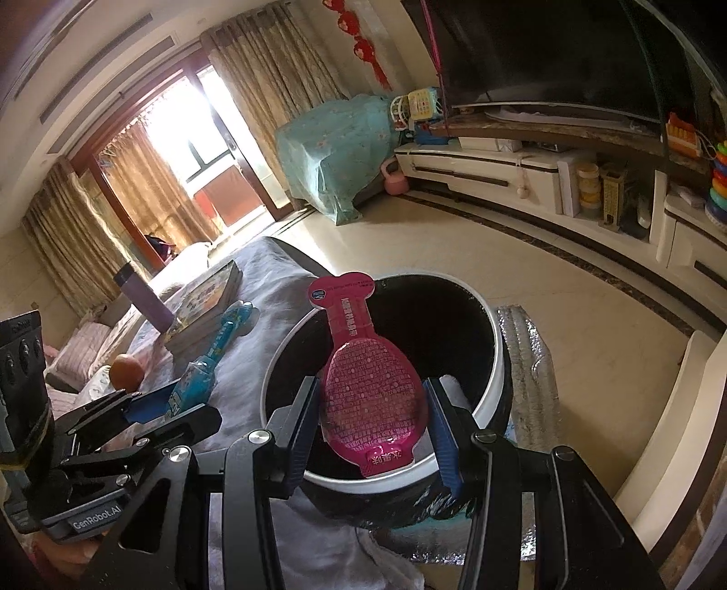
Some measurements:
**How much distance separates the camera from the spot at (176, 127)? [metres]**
~2.169 m

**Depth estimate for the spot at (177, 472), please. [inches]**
~2.2 in

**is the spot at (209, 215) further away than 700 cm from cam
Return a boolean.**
False

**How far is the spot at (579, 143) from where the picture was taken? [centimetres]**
~52.6 cm

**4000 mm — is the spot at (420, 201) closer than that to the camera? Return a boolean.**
True

